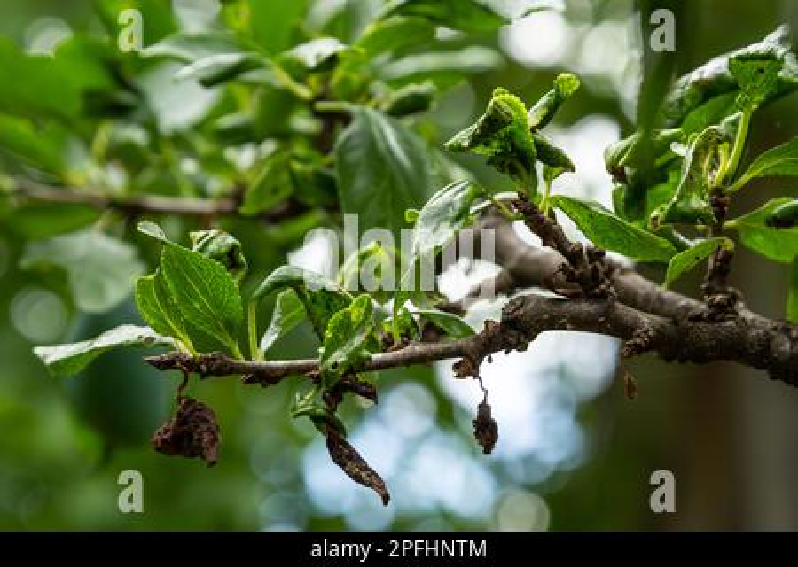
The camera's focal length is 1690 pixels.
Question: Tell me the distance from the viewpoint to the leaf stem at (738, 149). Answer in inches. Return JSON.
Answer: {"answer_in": 17}

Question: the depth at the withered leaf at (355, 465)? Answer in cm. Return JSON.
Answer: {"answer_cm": 42}

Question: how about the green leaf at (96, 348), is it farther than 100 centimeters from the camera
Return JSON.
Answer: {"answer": false}

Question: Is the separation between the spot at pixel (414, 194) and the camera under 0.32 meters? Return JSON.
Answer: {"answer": false}

